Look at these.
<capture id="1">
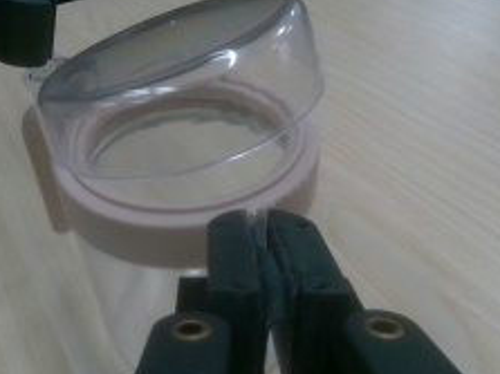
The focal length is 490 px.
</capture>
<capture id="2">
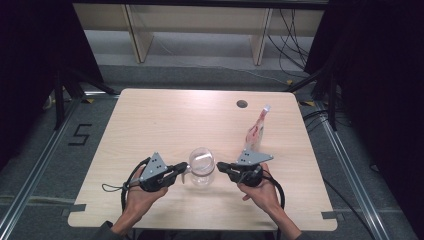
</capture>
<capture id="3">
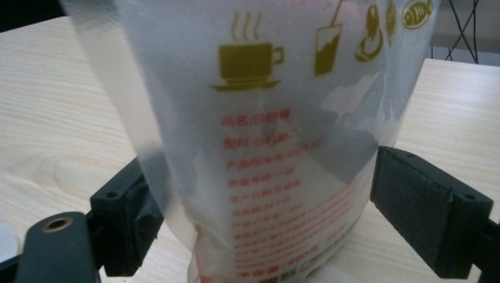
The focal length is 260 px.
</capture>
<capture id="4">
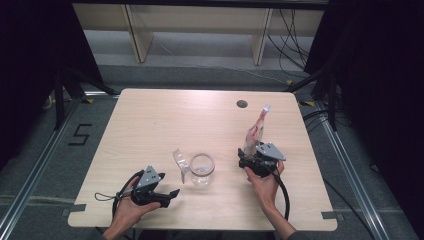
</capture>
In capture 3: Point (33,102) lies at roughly 269mm from the camera.
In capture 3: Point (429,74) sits 307mm from the camera.
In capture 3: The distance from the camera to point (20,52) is 365mm.
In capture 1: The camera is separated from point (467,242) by 240mm.
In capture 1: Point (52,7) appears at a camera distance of 155mm.
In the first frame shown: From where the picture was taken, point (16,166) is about 277mm away.
